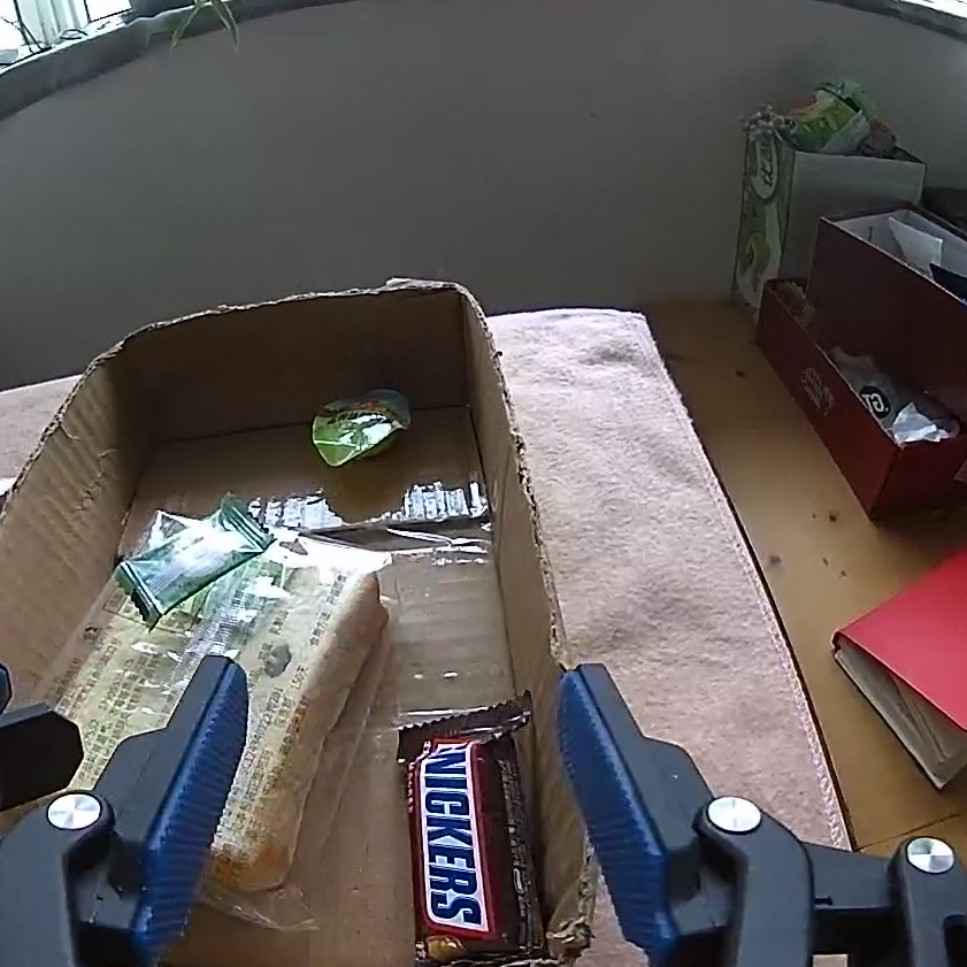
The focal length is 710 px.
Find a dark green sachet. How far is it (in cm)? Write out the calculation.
Location: (192, 558)
Edge pixels: (124, 590), (249, 508)
Apparent size = √((249 - 124)² + (590 - 508)²) = 149 px
Real size ≈ 4.6 cm
Distance = focal length · real size / apparent size = 710 · 4.6 / 149 = 21.9 cm
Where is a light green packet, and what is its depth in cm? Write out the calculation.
Location: (358, 424)
Edge pixels: (312, 442), (409, 408)
Apparent size = √((409 - 312)² + (442 - 408)²) = 103 px
Real size ≈ 4.3 cm
Distance = focal length · real size / apparent size = 710 · 4.3 / 103 = 29.6 cm
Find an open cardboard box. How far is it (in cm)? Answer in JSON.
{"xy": [526, 505], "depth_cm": 19.1}
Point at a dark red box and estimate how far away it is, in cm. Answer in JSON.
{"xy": [934, 377], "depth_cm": 51.4}
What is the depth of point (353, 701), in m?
0.202
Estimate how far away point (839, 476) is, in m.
0.586
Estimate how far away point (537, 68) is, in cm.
64.6
